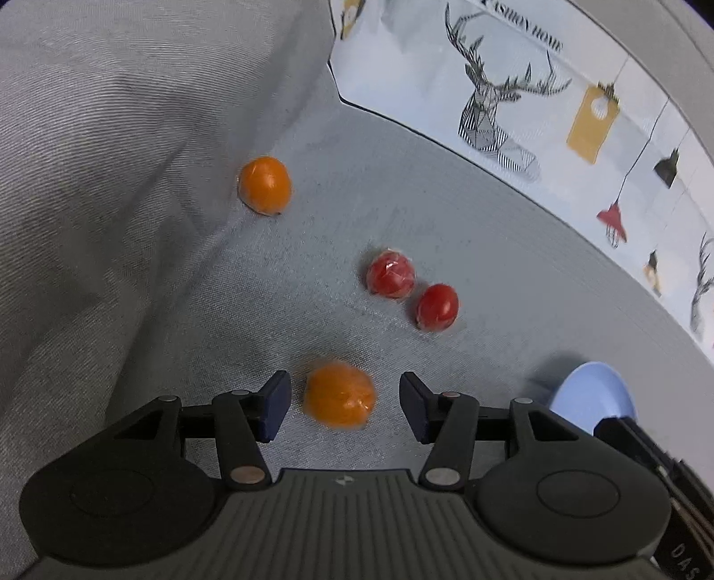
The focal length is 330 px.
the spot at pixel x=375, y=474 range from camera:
6.2 centimeters.
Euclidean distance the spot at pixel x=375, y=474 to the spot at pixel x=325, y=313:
16.2 centimeters.
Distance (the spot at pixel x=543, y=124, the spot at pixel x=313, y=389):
42.0 centimeters.
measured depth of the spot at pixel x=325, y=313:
22.0 centimeters.
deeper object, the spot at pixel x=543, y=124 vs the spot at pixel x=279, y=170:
The spot at pixel x=543, y=124.
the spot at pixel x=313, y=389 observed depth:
17.7 centimeters.
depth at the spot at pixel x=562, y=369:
26.4 centimeters.
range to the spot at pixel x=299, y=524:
4.7 centimeters.
